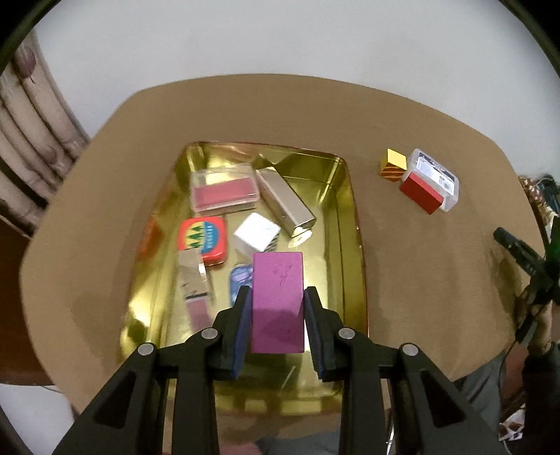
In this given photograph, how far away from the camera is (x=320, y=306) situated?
10.0cm

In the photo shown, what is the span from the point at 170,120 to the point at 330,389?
1.443 ft

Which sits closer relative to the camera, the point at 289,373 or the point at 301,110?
the point at 289,373

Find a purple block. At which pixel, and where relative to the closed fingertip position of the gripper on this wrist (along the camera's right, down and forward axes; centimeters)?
[277,301], offset (0.0, 0.0, -1.5)

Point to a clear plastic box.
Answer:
(435, 178)

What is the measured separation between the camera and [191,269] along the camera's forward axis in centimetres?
17.3

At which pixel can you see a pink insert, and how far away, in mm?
(224,191), 211 mm

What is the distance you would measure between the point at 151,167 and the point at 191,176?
0.094 metres

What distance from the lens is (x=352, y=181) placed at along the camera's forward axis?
251 mm

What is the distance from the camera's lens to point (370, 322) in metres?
0.185

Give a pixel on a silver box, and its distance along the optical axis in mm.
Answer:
(285, 202), 207 mm

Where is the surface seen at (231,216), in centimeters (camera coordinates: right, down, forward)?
(-4.7, -2.1, 21.5)

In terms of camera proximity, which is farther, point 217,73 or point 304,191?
point 217,73

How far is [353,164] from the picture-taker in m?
0.263

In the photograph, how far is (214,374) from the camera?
6.5cm

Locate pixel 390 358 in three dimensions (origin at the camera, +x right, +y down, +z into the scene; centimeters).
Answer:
(4.2, 4.5, 6.3)

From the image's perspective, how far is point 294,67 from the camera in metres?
0.364

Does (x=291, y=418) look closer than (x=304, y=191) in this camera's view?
Yes

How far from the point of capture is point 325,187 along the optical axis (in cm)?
23.8

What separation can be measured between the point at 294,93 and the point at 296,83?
0.167 ft

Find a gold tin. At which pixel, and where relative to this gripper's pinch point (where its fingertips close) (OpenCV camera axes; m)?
(344, 217), offset (0.064, -0.054, 0.070)

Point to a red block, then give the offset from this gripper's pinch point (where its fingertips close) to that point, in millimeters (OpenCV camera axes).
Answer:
[420,194], offset (180, -89, 98)

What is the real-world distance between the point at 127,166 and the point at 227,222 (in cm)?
20.2
